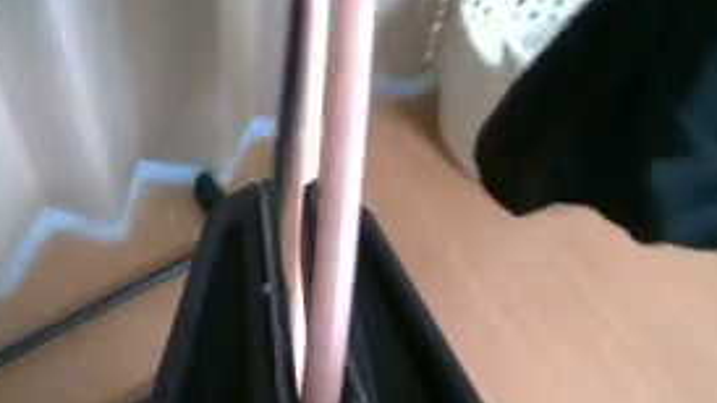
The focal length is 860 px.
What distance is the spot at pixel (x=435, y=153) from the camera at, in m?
1.425 meters, roughly.
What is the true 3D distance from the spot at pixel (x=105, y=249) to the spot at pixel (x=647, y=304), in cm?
Close to 81.3 centimeters.
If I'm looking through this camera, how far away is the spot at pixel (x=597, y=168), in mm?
That's 502 millimeters.
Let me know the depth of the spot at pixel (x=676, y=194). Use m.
It's 0.455 meters away.
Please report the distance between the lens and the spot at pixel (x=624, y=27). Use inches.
18.1 inches.
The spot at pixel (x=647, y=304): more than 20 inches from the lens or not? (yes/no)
Yes
